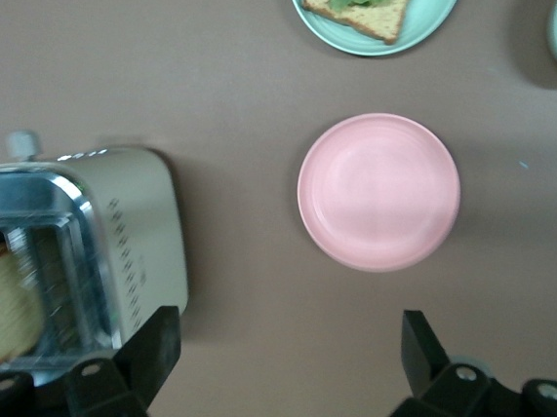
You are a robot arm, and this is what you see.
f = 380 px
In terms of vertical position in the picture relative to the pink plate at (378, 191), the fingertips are further down.
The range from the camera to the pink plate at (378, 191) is 0.489 m.
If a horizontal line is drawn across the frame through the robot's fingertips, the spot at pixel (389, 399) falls below it.
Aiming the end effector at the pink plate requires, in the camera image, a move up.
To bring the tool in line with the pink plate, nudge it right.
